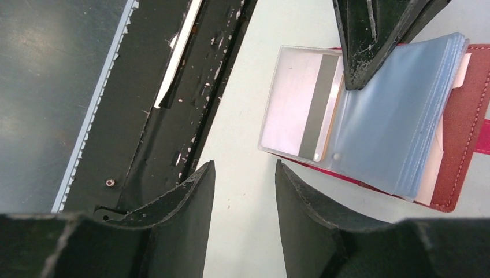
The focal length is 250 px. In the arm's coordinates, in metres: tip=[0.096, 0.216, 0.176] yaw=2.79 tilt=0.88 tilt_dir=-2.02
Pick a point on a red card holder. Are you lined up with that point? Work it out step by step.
Red card holder: pixel (463, 118)
Where the gripper would land if lowered vertically: (229, 149)
Gap right in the picture ≈ 0.132 m
Gap up in the picture ≈ 0.030 m
Picture right, in the arm's axes = (cos(yaw), sin(yaw)) = (cos(2.79), sin(2.79)) = (-0.939, 0.344)
Picture up, in the arm's axes = (-sin(yaw), cos(yaw)) = (-0.344, -0.939)
Move = gap right · picture right + gap up · picture up = 0.132 · (-0.939, 0.344) + 0.030 · (-0.344, -0.939) = (-0.134, 0.017) m
Target = tip + move = (0.096, 0.216) + (-0.134, 0.017) = (-0.038, 0.233) m
Distance to move = √((-0.134)² + 0.017²) = 0.135 m
Lined up (within 0.02 m)? 0.135 ≥ 0.02, so no
